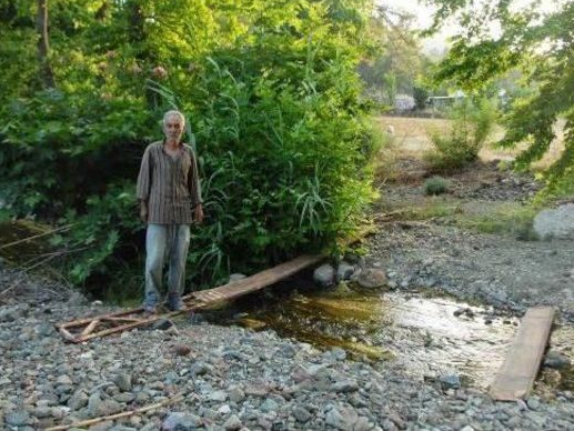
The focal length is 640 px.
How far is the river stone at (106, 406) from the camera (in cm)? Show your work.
Edges: (88, 399), (122, 410)
Real span ≈ 23.4 cm
Apparent span = sqrt((122 - 88)^2 + (410 - 399)^2) = 36 px
Distance from the camera = focal length * real span / apparent span = 640 * 23.4 / 36 = 416.0 cm
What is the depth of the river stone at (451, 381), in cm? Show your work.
Edges: (438, 380), (460, 380)
Real span ≈ 18.1 cm
Apparent span = 460 - 438 = 22 px
Distance from the camera = focal length * real span / apparent span = 640 * 18.1 / 22 = 526.5 cm
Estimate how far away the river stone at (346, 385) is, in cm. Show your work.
Edges: (331, 387), (358, 384)
Real span ≈ 20.0 cm
Apparent span = sqrt((358 - 331)^2 + (387 - 384)^2) = 27 px
Distance from the camera = focal length * real span / apparent span = 640 * 20.0 / 27 = 474.1 cm
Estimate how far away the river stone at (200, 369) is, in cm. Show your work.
Edges: (189, 368), (211, 368)
Real span ≈ 17.3 cm
Apparent span = 211 - 189 = 22 px
Distance from the camera = focal length * real span / apparent span = 640 * 17.3 / 22 = 503.3 cm
